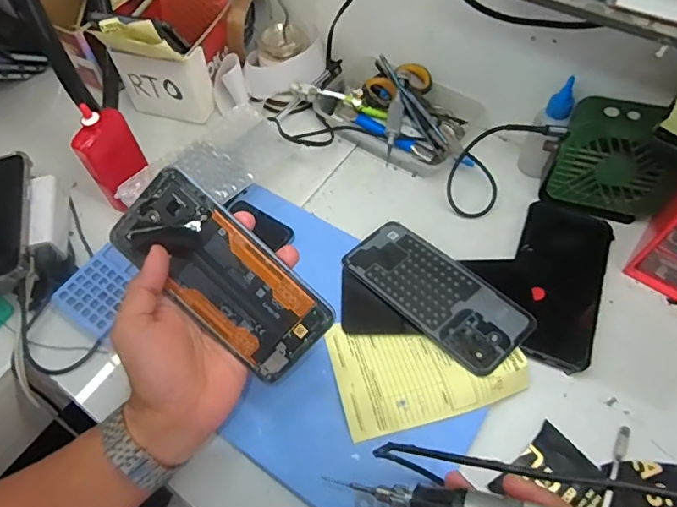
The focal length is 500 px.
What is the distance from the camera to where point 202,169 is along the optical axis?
49.4cm

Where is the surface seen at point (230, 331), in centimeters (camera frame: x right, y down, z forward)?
(-8.3, 5.9, 37.5)

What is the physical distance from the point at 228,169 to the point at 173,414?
257mm

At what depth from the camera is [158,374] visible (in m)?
0.323

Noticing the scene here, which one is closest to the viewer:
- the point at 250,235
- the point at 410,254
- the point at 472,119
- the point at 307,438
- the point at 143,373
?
the point at 143,373

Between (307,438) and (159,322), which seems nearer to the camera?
(159,322)

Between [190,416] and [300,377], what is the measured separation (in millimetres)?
116

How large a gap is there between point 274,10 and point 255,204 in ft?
0.863

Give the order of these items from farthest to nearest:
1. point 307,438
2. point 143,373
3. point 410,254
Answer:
1. point 410,254
2. point 307,438
3. point 143,373

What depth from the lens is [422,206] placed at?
1.741 ft

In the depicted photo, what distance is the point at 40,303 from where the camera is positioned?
18.51 inches

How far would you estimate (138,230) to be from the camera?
366mm

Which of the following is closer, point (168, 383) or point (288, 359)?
point (168, 383)

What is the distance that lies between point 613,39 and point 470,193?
17.9cm

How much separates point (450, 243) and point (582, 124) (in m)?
0.154

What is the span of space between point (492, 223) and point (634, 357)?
0.168 m

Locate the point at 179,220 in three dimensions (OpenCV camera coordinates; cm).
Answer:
(-11.9, -2.5, 36.5)

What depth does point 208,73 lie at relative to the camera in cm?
56.1

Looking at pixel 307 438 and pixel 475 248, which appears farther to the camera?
pixel 475 248

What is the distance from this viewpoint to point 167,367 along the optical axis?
1.071 ft

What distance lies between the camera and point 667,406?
42.9 cm

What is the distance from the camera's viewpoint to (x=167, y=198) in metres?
0.366

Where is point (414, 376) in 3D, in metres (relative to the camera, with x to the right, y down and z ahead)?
(0.061, 0.102, 0.420)
